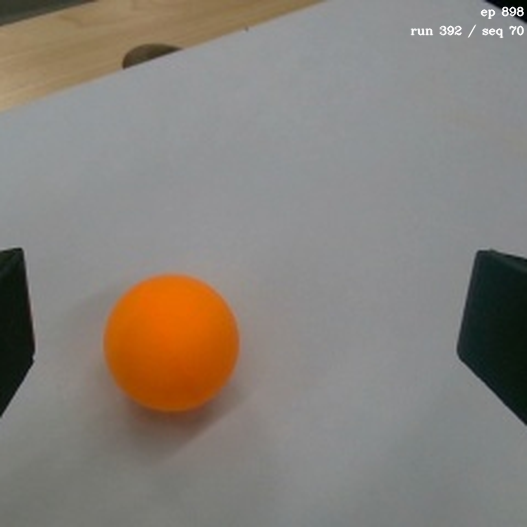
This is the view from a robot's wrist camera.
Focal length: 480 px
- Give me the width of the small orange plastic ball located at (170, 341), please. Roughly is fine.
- The real-world width of the small orange plastic ball located at (170, 341) is close to 4 centimetres.
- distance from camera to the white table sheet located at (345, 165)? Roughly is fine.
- From the viewpoint of this photo, the white table sheet located at (345, 165) is 23 centimetres away.
